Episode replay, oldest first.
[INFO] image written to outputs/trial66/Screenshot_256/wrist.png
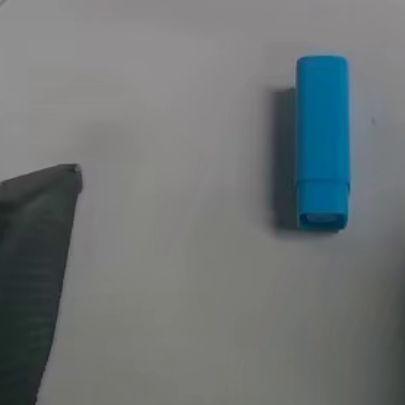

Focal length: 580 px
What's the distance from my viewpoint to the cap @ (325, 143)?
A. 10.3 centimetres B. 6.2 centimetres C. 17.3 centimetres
A. 10.3 centimetres
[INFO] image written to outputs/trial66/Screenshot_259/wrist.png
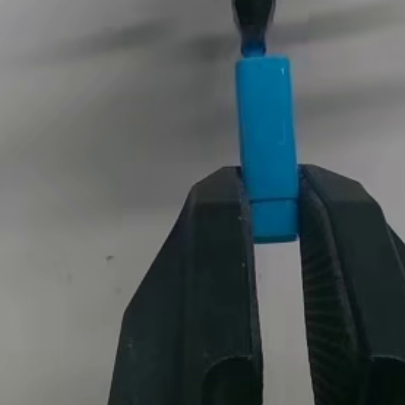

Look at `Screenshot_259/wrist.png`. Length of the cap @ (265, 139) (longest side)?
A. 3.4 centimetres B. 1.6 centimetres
A. 3.4 centimetres
